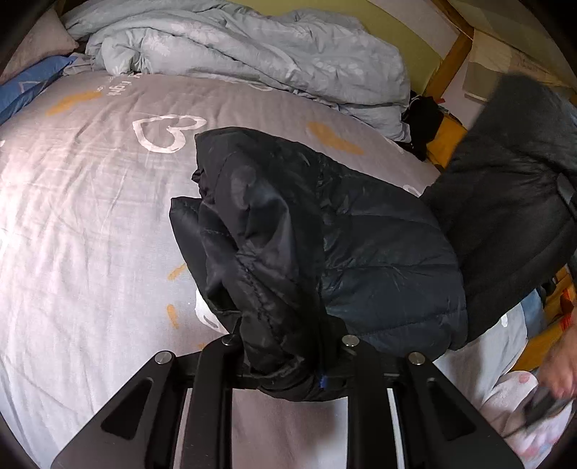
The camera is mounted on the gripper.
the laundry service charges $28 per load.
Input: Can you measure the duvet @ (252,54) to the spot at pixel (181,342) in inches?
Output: 24.4 inches.
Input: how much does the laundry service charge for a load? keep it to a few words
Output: $28 per load
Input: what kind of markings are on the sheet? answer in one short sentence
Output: the sheet has white heart outlines and some orange marks on it.
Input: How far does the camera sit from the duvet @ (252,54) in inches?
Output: 16.4 inches.
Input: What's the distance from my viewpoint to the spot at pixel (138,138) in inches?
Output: 9.0 inches.
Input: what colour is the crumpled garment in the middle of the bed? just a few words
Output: black, or very dark
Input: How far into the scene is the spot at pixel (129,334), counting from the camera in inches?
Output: 4.3 inches.
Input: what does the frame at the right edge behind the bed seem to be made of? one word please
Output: wood
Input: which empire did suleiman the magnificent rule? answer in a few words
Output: the ottoman empire
